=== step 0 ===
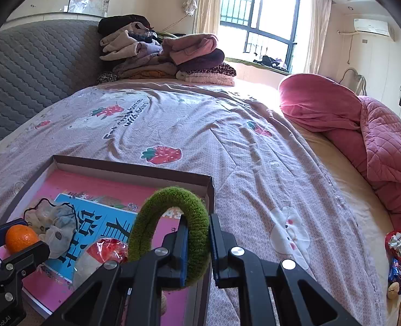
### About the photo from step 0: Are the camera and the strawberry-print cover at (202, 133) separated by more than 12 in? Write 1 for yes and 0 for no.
1

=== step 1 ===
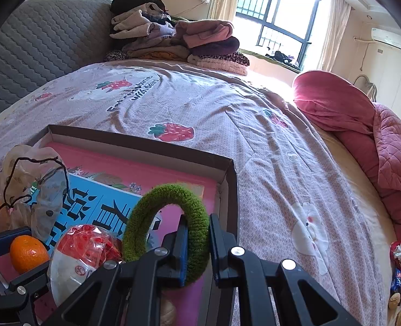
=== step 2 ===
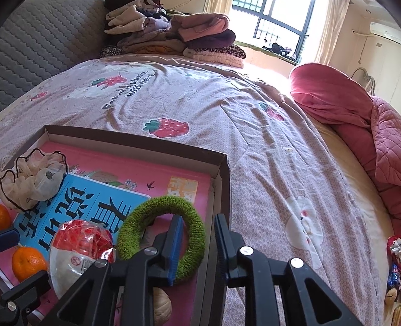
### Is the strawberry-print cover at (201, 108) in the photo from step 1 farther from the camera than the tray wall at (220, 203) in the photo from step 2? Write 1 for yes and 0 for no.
1

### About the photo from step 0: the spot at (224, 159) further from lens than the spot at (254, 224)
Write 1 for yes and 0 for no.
1

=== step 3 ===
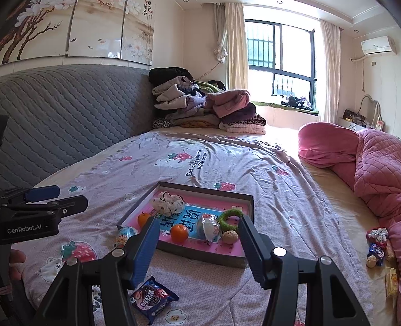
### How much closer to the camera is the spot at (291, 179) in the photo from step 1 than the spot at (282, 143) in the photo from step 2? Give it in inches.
2.5

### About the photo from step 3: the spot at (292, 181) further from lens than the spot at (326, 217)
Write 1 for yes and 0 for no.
1

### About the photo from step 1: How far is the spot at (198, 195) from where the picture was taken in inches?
6.9

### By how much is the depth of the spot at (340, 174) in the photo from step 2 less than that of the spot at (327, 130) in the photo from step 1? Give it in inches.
8.2

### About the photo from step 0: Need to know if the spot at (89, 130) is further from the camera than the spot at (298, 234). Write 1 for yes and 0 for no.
1

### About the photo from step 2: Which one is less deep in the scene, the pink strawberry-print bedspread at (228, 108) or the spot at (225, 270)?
spot at (225, 270)

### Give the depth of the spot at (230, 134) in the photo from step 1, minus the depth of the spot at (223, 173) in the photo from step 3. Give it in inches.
-13.9

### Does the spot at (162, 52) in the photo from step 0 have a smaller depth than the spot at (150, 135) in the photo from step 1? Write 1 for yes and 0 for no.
0

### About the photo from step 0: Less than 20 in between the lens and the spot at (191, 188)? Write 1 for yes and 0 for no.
1

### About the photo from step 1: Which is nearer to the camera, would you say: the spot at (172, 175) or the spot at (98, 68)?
spot at (172, 175)

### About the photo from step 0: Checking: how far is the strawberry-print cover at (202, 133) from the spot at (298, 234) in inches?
11.2

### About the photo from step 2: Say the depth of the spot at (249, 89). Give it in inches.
17.7

